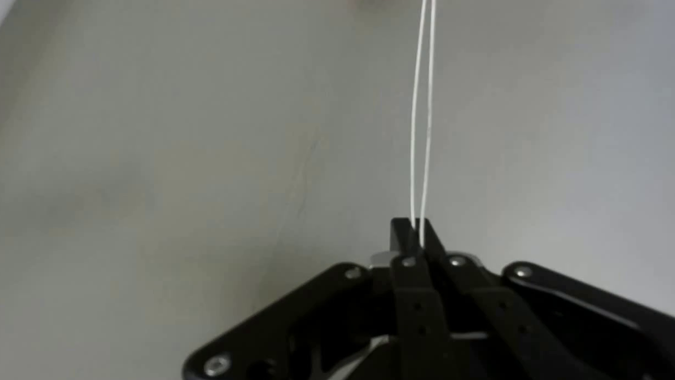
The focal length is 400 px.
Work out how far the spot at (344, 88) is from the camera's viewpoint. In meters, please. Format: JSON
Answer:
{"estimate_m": 0.504}
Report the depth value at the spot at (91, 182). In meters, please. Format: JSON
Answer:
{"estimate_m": 0.237}
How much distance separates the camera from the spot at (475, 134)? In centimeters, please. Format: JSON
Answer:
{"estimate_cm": 44.9}
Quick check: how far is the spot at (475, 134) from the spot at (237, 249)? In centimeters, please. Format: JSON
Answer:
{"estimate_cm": 28.6}
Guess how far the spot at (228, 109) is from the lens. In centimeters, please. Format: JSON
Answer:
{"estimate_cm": 33.6}
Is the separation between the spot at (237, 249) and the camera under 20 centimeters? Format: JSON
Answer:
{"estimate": false}
